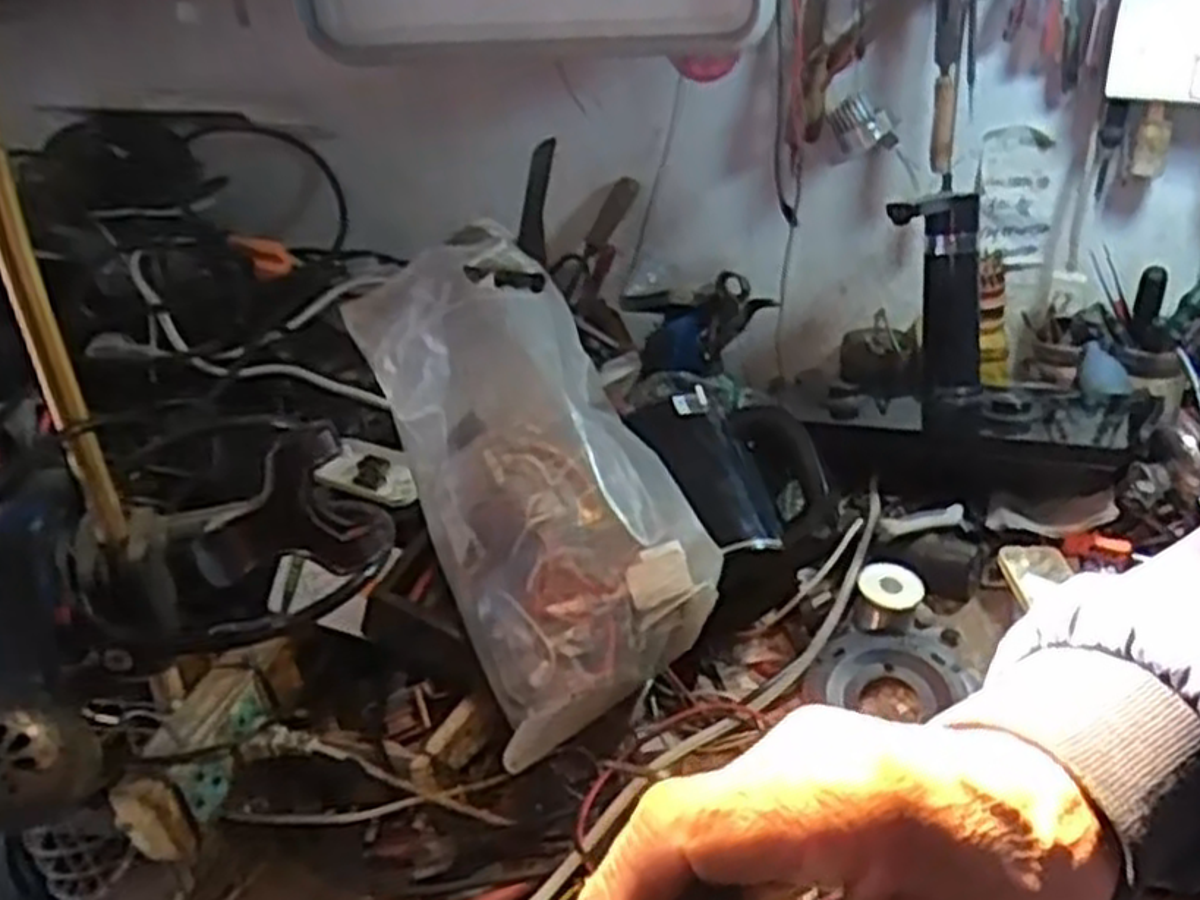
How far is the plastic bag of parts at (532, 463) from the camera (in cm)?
71.4
